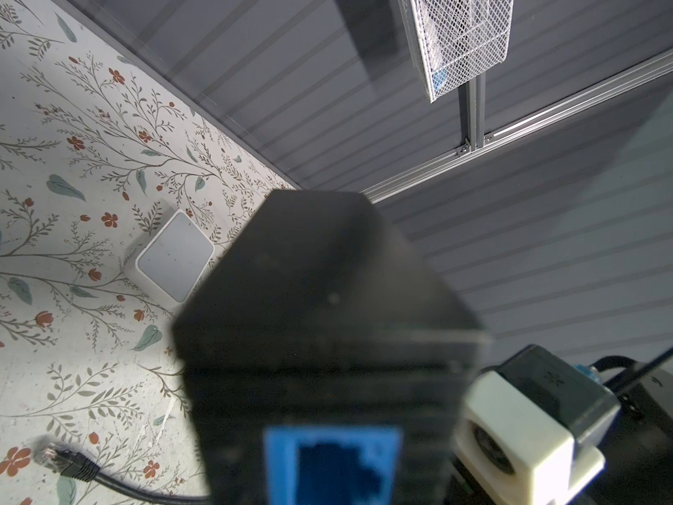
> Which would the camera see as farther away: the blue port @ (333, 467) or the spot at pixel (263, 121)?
the spot at pixel (263, 121)
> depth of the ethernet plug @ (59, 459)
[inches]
about 7.6 in
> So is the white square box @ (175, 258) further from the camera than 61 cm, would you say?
no
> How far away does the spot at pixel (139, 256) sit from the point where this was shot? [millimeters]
about 284 mm
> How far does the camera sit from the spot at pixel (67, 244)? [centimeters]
about 24.6 cm
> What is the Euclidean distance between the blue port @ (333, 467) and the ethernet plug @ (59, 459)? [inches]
about 11.1 in
